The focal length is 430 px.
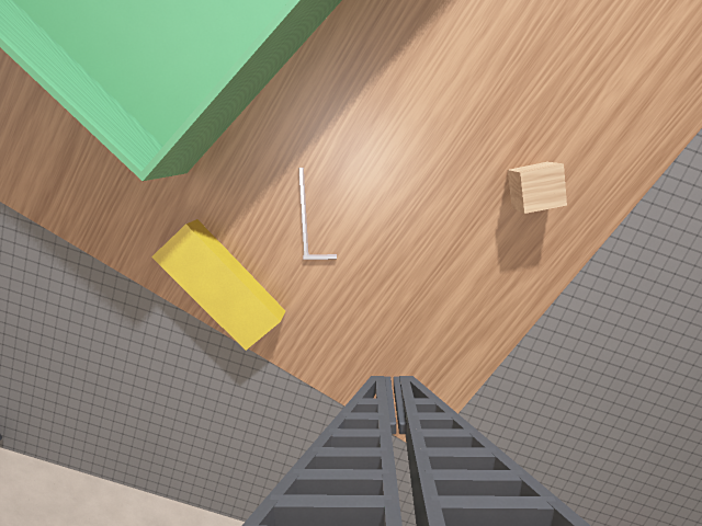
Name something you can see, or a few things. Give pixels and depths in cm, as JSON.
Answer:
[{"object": "hex key", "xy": [305, 224], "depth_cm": 26.2}, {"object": "block", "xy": [538, 186], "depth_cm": 23.1}]

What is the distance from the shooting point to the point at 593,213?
0.255 m

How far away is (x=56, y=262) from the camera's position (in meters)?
0.280

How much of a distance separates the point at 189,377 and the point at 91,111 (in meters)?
0.177

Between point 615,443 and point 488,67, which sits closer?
point 488,67

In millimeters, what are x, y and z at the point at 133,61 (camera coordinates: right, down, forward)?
(-122, -112, 241)

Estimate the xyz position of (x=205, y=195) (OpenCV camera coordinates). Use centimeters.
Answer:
(-8.8, -4.1, 26.3)

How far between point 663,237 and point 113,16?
1.109ft

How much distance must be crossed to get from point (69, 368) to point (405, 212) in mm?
255

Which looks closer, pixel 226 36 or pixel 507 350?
pixel 226 36

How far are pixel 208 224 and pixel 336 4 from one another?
14.4 centimetres

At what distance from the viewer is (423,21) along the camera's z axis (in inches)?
9.13

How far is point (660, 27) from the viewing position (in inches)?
8.96

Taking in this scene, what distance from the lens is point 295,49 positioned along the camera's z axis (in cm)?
23.5

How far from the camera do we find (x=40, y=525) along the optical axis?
4.278 feet

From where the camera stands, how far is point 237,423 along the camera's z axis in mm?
307

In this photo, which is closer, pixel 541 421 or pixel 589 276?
pixel 589 276

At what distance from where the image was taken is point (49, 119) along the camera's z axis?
0.255 metres
